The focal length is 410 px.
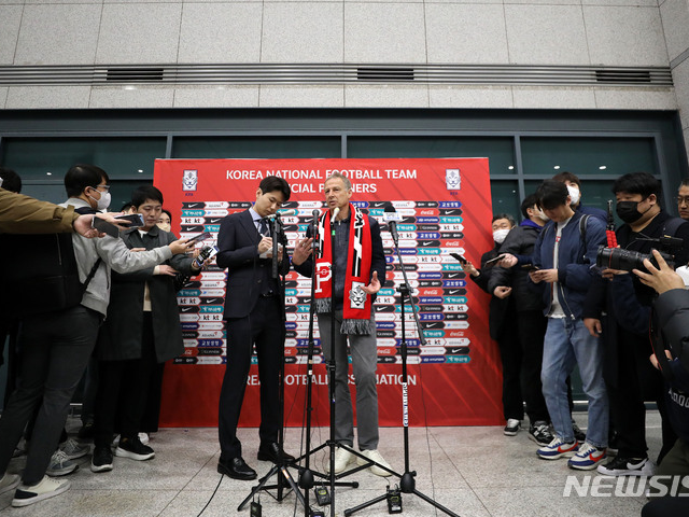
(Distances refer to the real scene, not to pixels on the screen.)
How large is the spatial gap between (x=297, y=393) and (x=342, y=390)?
1141mm

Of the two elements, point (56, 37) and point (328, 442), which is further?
point (56, 37)

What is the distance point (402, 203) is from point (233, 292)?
6.78ft

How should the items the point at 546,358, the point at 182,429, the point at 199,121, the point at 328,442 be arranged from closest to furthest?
the point at 328,442 < the point at 546,358 < the point at 182,429 < the point at 199,121

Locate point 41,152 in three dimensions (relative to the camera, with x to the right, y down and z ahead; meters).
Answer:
(-3.66, -1.28, 4.91)

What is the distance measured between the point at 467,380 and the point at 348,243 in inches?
74.7

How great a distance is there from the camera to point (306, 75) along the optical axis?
5000 millimetres

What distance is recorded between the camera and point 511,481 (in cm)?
243

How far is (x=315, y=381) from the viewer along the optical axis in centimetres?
372

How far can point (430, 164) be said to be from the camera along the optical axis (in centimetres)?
417

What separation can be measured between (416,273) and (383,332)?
65cm

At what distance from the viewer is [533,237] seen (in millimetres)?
3507

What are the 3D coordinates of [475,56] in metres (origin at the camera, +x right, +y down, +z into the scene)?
(1.62, -2.50, 5.13)

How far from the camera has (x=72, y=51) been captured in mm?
5028

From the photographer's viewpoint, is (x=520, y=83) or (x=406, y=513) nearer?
(x=406, y=513)

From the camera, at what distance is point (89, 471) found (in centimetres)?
259

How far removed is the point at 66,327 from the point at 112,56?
4205 mm

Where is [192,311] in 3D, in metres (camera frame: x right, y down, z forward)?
(-1.45, 0.51, 3.88)

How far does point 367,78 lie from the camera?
5.05 metres

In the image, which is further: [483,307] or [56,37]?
[56,37]

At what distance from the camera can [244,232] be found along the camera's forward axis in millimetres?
2767

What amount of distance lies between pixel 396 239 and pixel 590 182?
3905 millimetres

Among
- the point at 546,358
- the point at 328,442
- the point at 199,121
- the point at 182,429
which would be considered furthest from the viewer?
the point at 199,121
